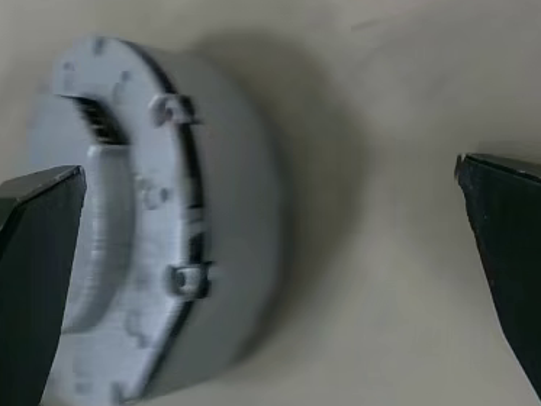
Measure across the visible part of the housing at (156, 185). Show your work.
Real size ≈ 7.3 cm
Opposite edges: (145, 48), (173, 391)
Apparent size = sqrt((173 - 145)^2 + (391 - 48)^2) = 344 px
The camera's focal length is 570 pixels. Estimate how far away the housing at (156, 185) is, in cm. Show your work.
Depth = focal length * real size / apparent size = 570 * 7.3 / 344 = 12.1 cm
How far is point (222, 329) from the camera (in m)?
0.117
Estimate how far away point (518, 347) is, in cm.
8.4
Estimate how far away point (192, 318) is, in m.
0.109
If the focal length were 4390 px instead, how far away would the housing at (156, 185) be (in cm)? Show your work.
Depth = focal length * real size / apparent size = 4390 * 7.3 / 344 = 93.2 cm
